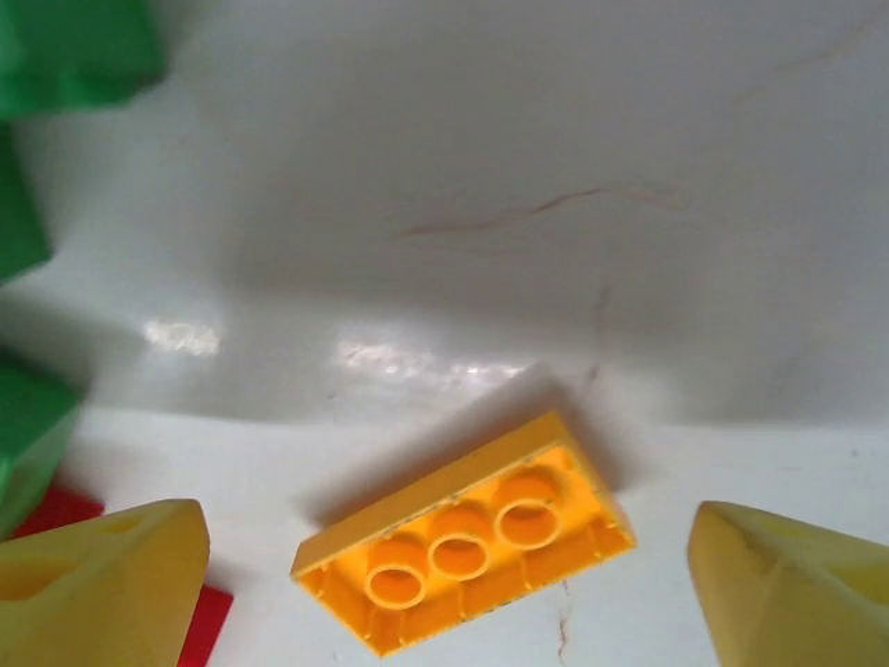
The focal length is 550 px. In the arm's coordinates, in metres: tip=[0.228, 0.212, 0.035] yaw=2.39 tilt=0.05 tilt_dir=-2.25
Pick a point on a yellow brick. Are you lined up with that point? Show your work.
Yellow brick: at (520, 514)
Going straight down, the gripper lands at: (449, 482)
Gap right in the picture ≈ 0.015 m
Gap up in the picture ≈ -0.010 m
Picture right, in the arm's axes = (cos(yaw), sin(yaw)) = (cos(2.39), sin(2.39)) = (-0.731, 0.683)
Picture up, in the arm's axes = (-sin(yaw), cos(yaw)) = (-0.683, -0.731)
Move = gap right · picture right + gap up · picture up = 0.015 · (-0.731, 0.683) + (-0.010) · (-0.683, -0.731) = (-0.004, 0.018) m
Target = tip + move = (0.228, 0.212) + (-0.004, 0.018) = (0.224, 0.230) m
Length of the move = √((-0.004)² + 0.018²) = 0.018 m
Lined up (within 0.02 m)? 0.018 < 0.02, so yes
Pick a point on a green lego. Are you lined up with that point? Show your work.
Green lego: at (22, 242)
Going straight down, the gripper lands at: (449, 482)
Gap right in the picture ≈ -0.071 m
Gap up in the picture ≈ 0.046 m
Picture right, in the arm's axes = (cos(yaw), sin(yaw)) = (cos(2.39), sin(2.39)) = (-0.731, 0.683)
Picture up, in the arm's axes = (-sin(yaw), cos(yaw)) = (-0.683, -0.731)
Move = gap right · picture right + gap up · picture up = -0.071 · (-0.731, 0.683) + 0.046 · (-0.683, -0.731) = (0.020, -0.082) m
Target = tip + move = (0.228, 0.212) + (0.020, -0.082) = (0.248, 0.130) m
Length of the move = √(0.020² + (-0.082)²) = 0.084 m
Lined up (within 0.02 m)? 0.084 ≥ 0.02, so no
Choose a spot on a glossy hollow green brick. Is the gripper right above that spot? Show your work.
Glossy hollow green brick: at (38, 406)
Going straight down, the gripper lands at: (449, 482)
Gap right in the picture ≈ -0.077 m
Gap up in the picture ≈ 0.016 m
Picture right, in the arm's axes = (cos(yaw), sin(yaw)) = (cos(2.39), sin(2.39)) = (-0.731, 0.683)
Picture up, in the arm's axes = (-sin(yaw), cos(yaw)) = (-0.683, -0.731)
Move = gap right · picture right + gap up · picture up = -0.077 · (-0.731, 0.683) + 0.016 · (-0.683, -0.731) = (0.045, -0.064) m
Target = tip + move = (0.228, 0.212) + (0.045, -0.064) = (0.273, 0.148) m
Length of the move = √(0.045² + (-0.064)²) = 0.078 m
Lined up (within 0.02 m)? 0.078 ≥ 0.02, so no
